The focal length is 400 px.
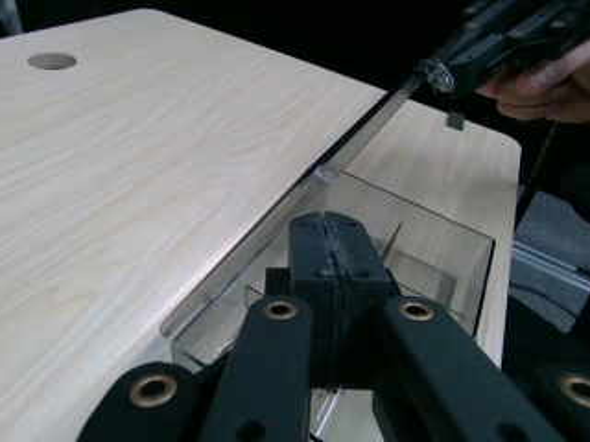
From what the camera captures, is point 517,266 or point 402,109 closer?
point 402,109

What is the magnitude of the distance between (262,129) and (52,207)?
0.688 ft

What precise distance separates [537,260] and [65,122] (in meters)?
1.505

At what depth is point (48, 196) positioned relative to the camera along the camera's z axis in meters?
0.291

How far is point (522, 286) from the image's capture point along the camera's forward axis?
1.317m

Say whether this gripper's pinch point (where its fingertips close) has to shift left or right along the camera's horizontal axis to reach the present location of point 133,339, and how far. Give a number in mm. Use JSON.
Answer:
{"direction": "left", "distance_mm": 97}

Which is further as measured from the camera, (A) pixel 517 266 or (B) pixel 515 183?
(A) pixel 517 266

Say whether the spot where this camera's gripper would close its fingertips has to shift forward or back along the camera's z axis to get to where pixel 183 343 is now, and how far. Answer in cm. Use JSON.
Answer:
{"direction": "forward", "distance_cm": 6.9}

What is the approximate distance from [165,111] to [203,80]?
9.2 centimetres

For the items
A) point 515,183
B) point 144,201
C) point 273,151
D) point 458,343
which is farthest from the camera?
point 515,183

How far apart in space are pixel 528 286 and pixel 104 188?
1.387m

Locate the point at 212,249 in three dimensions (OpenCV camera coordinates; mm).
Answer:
(-58, 20, 280)

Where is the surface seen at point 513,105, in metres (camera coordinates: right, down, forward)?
(0.171, -0.090, 0.315)

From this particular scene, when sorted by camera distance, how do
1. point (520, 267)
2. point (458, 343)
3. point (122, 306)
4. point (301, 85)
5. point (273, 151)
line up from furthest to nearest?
point (520, 267), point (301, 85), point (273, 151), point (122, 306), point (458, 343)

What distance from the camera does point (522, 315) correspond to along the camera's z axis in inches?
16.05

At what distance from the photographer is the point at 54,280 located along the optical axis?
239 mm

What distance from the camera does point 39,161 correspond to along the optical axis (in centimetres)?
31.7

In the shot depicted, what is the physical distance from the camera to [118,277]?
0.819ft

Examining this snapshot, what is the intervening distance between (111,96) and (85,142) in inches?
3.52

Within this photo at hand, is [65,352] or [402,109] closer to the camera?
[65,352]

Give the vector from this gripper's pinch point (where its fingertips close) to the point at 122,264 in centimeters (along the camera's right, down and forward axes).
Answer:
(-11.9, 2.1, 14.3)

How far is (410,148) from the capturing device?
0.441 meters

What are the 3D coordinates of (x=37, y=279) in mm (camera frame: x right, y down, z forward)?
(-156, 35, 237)

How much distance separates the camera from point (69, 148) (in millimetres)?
336

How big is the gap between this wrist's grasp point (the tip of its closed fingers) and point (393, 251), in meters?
0.210

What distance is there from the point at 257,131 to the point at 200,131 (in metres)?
0.057

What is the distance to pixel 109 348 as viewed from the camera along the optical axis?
21.4 centimetres
